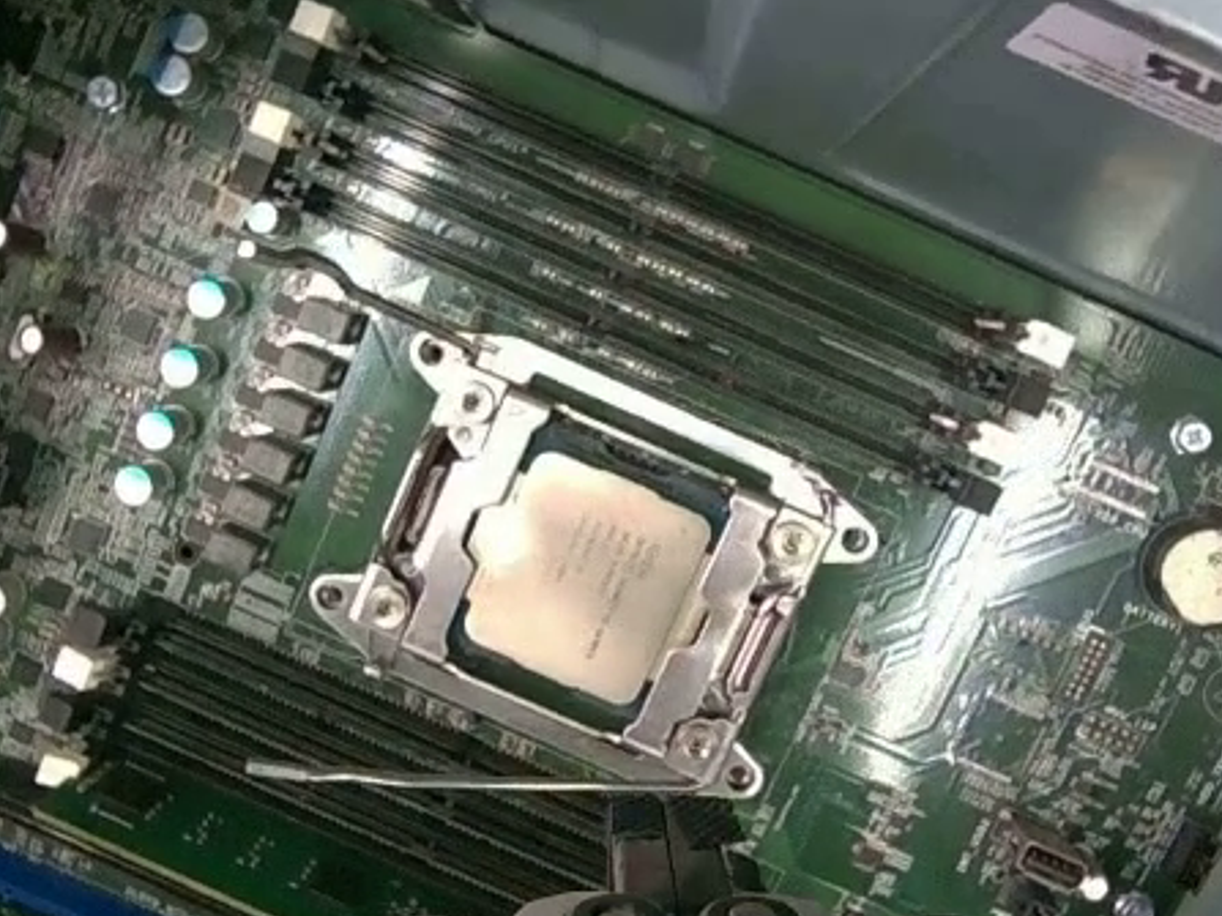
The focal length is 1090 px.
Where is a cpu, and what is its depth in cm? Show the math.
Location: (589, 570)
Opposite edges: (470, 527), (677, 622)
Apparent span = √((677 − 470)² + (622 − 527)²) = 228 px
Actual span ≈ 4.6 cm
Depth = focal length × actual span / apparent span = 1090 × 4.6 / 228 = 22.0 cm
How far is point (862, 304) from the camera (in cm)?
21.6
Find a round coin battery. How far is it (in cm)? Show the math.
Location: (1209, 570)
Opposite edges: (1186, 516), (1218, 623)
Apparent span = √((1218 − 1186)² + (623 − 516)²) = 112 px
Actual span ≈ 2.2 cm
Depth = focal length × actual span / apparent span = 1090 × 2.2 / 112 = 21.4 cm
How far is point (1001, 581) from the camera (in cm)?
22.3
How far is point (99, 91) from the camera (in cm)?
21.9
